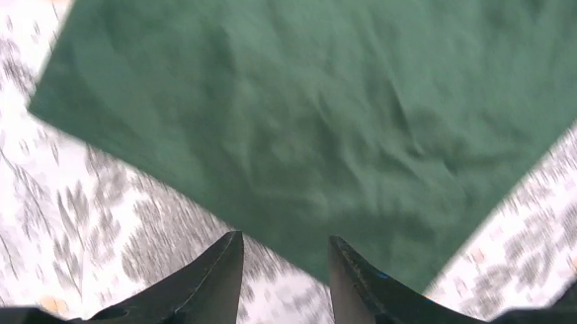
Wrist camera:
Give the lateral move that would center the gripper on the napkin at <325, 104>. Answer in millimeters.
Maybe 20 mm right.
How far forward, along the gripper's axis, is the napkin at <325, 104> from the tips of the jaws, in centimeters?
I'd say 8.1 cm.
